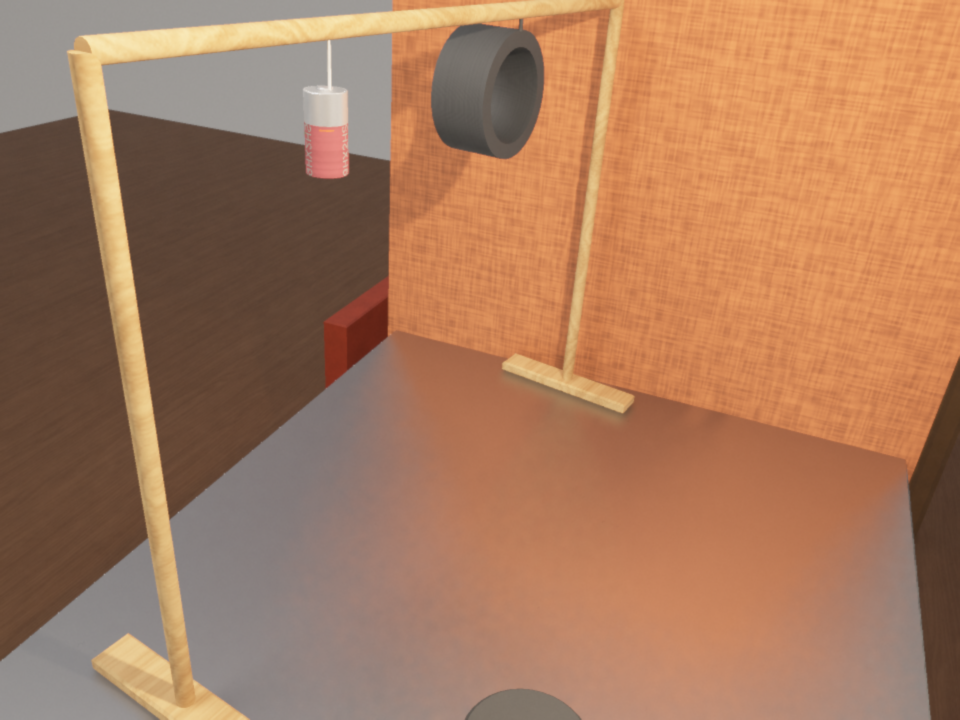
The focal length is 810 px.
How far off is the spot at (336, 330) from whoever took this picture?
Options: 31.0 inches | 48.9 inches | 77.1 inches
77.1 inches
How far is the battery at pixel (326, 131) from where the picture was taken?
Options: 12.9 inches | 19.0 inches | 27.8 inches | 8.8 inches
19.0 inches
If you measured from the camera, how much farther would the spot at (182, 465) be than the spot at (586, 247)?
Options: 53.9 inches | 27.3 inches
53.9 inches
Compared with the spot at (486, 133), is the spot at (16, 303) farther from the camera?
Options: No | Yes
Yes
How far does the battery at pixel (326, 131) sit from the spot at (182, 465)?
Options: 77.0 inches | 35.5 inches
77.0 inches
For my depth test, please say which of the spot at (606, 596) and the spot at (172, 574) is the farther object.
Options: the spot at (606, 596) | the spot at (172, 574)
the spot at (606, 596)
